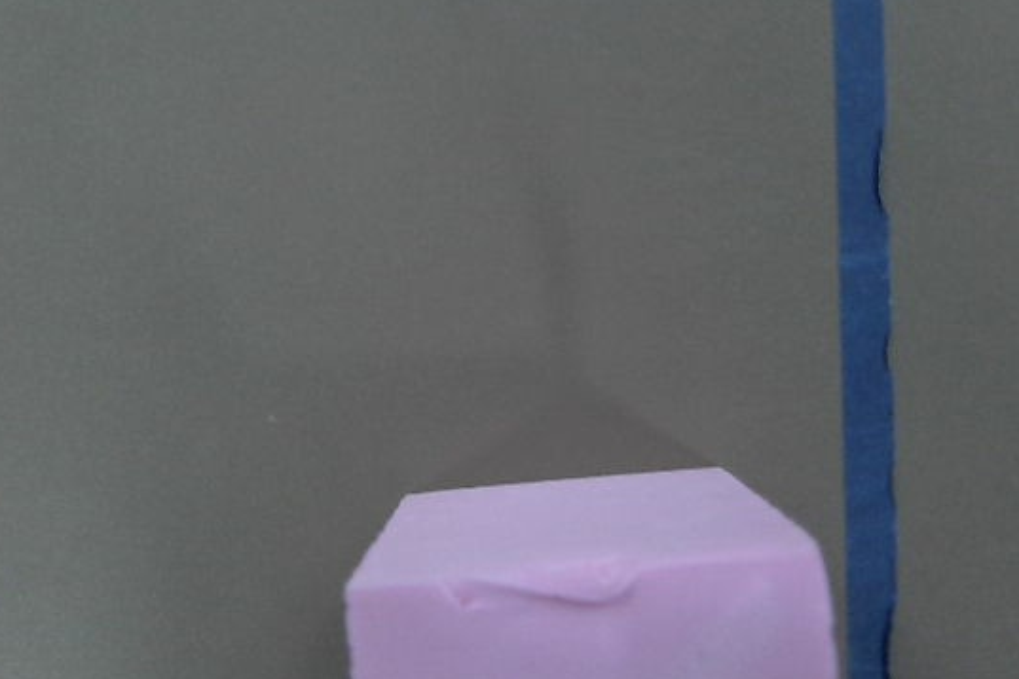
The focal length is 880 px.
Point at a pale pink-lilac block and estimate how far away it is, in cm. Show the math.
Pixel: (587, 638)
Endpoints: (346, 608), (833, 608)
Apparent size = 833 - 346 = 487 px
Real size ≈ 6.1 cm
Distance = focal length · real size / apparent size = 880 · 6.1 / 487 = 11.0 cm
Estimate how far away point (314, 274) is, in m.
0.176
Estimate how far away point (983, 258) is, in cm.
17.4
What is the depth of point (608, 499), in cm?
15.0
